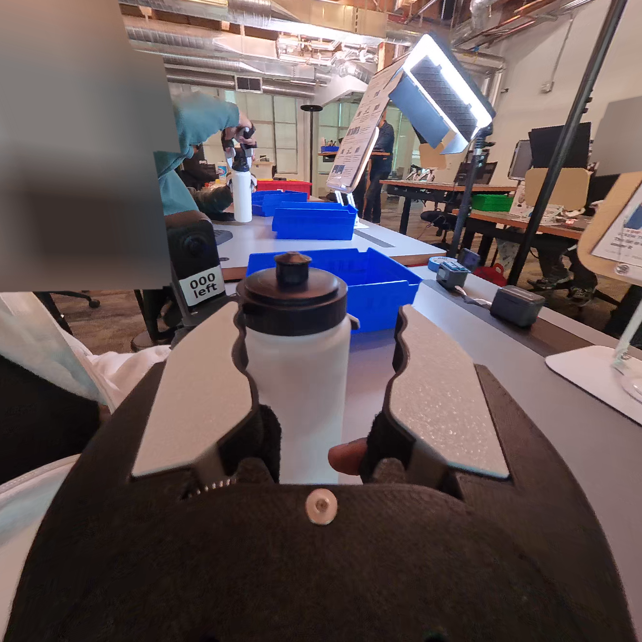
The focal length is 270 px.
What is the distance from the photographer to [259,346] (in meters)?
0.14

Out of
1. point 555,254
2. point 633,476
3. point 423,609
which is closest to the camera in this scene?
point 423,609

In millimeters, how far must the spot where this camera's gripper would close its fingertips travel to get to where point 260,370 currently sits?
48

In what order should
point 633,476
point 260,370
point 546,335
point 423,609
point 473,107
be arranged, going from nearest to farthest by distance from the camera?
point 423,609
point 260,370
point 633,476
point 546,335
point 473,107

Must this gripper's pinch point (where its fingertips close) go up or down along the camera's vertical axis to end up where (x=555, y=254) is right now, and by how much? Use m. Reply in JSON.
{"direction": "up", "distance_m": 0.370}

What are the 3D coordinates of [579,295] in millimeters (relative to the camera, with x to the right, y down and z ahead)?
(2025, -203, 2109)

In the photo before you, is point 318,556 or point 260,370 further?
point 260,370

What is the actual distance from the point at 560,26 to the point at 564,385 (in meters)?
6.07

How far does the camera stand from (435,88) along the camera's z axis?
0.67 m

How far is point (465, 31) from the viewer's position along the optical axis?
3866 millimetres

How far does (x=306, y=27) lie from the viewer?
3.63 m

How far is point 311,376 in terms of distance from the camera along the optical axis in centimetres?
15.0

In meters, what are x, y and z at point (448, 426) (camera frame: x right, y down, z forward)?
(0.033, 0.027, 0.070)

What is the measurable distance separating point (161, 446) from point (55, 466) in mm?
150

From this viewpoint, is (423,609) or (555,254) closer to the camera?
(423,609)

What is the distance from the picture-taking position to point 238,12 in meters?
3.38

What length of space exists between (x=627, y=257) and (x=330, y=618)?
53.4cm

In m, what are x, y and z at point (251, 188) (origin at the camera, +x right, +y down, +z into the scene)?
(-0.296, -0.570, 1.156)

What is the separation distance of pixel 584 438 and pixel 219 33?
7077mm

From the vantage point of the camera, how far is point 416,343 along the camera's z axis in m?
0.10

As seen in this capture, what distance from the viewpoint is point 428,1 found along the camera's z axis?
361.2 cm

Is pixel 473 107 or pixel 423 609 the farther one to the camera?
pixel 473 107

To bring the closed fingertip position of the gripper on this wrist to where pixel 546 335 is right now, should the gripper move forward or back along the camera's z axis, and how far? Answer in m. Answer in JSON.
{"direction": "forward", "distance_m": 0.368}

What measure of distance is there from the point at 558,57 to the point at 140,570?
6.25 m

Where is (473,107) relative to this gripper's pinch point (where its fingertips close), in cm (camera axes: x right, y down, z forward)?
(40.1, -55.1, 56.1)

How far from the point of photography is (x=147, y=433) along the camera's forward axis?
0.07 meters
